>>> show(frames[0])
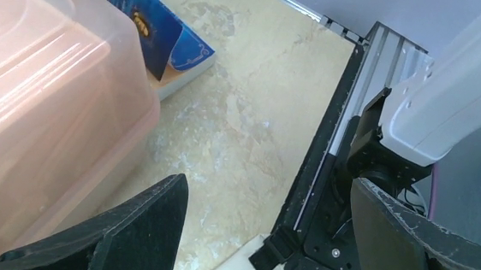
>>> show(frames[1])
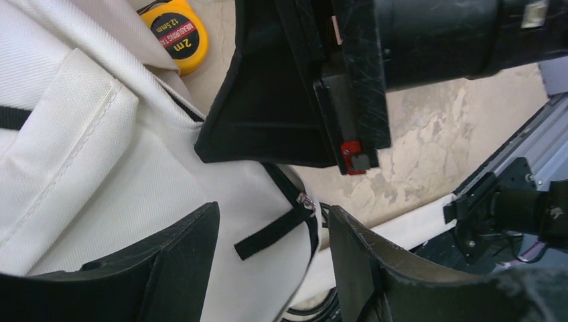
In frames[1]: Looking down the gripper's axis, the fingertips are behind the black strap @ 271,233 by 1.3 cm.
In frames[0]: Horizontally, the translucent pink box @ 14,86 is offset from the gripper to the left.
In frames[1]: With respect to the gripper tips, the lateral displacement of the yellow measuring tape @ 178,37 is 8.8 cm left.
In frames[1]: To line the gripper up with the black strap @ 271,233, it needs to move 0.3 cm left.
